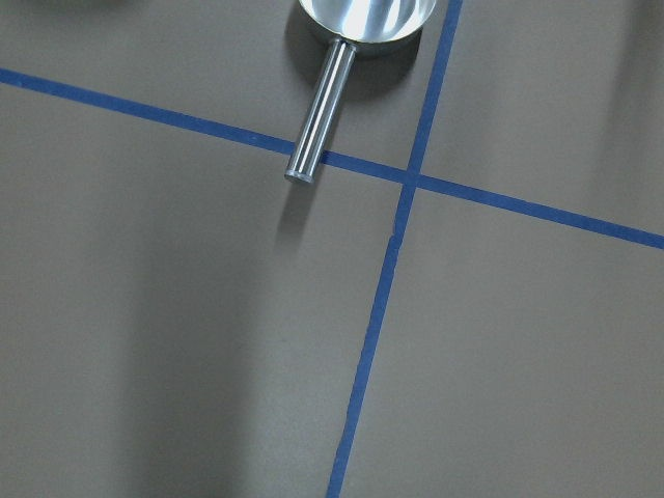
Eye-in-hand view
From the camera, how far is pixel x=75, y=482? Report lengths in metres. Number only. 0.344
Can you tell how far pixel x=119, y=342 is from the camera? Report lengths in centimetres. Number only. 34.5
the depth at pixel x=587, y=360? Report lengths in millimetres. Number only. 362
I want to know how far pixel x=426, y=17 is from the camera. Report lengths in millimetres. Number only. 309
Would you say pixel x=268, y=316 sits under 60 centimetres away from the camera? yes
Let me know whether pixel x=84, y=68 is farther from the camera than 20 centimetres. yes
